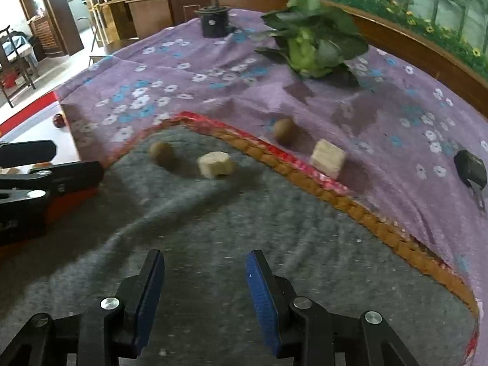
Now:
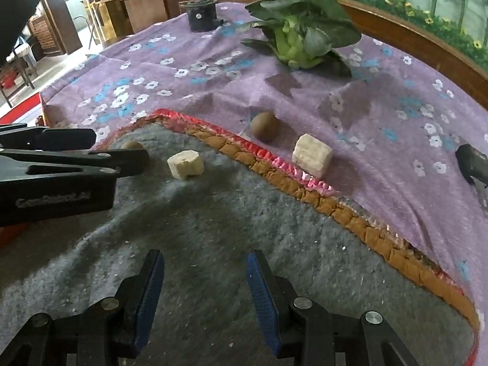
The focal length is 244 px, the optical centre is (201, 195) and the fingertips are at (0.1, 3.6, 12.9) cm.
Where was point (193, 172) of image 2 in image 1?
[223, 172]
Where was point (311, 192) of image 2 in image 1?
[329, 192]
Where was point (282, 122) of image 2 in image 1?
[300, 127]
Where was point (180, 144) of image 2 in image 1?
[207, 146]
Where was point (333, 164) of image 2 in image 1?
[346, 167]
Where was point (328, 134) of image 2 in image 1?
[342, 140]
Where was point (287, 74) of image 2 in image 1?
[300, 82]
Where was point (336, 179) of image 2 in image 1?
[349, 180]
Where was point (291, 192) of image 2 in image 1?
[312, 191]
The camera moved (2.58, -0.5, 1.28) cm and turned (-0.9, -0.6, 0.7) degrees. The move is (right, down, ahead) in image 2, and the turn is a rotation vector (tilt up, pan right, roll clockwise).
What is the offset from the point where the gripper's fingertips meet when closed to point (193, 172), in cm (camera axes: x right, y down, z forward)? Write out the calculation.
In image 1: (223, 172)
Lens distortion: small
Without the rotation = (223, 172) rotated by (0.9, 0.6, -0.7) degrees = (225, 168)
Disparity in x = 225 − 193 = 32 px
Pixels from centre = 225 − 201 = 24 px
Depth = (focal length × move right − pixels from centre × move ahead) / disparity = (244 × 2.58 − 24 × 1.28) / 32 = (629.52 − 30.72) / 32 = 598.8 / 32 = 18.7 cm
Right of the camera = (x − centre x) × depth / focal length = (193 − 201) × 18.7 / 244 = -0.6 cm
Down from the camera = (y − centre y) × depth / focal length = (172 − 195) × 18.7 / 244 = -1.8 cm
Offset = (right, down, depth) − fingertips = (-0.6, -1.8, 18.7) − (0.1, 3.6, 12.9) = (-0.7, -5.4, 5.8) cm
Between the fingers? no
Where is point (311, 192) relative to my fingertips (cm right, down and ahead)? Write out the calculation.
In image 1: (329, 192)
Lens distortion: too large to triangulate
Depth by eye ≈ 16.6 cm
Right of the camera ≈ 8.0 cm
Down from the camera ≈ -0.2 cm
Offset = (right, down, depth) − fingertips = (8.0, -0.2, 16.6) − (0.1, 3.6, 12.9) = (7.9, -3.8, 3.7) cm
Between the fingers? no
